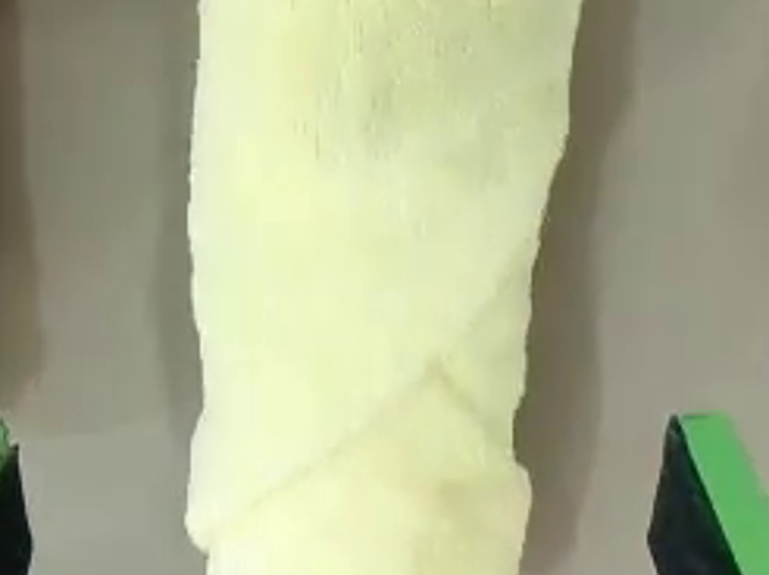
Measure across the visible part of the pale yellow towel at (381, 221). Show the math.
Real span ≈ 7.4 cm
Edges: (187, 213), (543, 229)
Span in pixels = √((543 − 187)² + (229 − 213)²) = 356 px
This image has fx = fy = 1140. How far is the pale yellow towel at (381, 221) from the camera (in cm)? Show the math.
Depth = focal length × real span ÷ span in pixels = 1140 × 7.4 ÷ 356 = 23.7 cm
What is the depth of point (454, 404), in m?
0.23
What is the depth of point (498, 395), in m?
0.23
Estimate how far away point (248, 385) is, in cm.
23.2
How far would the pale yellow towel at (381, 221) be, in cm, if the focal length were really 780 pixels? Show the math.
Depth = focal length × real span ÷ span in pixels = 780 × 7.4 ÷ 356 = 16.2 cm
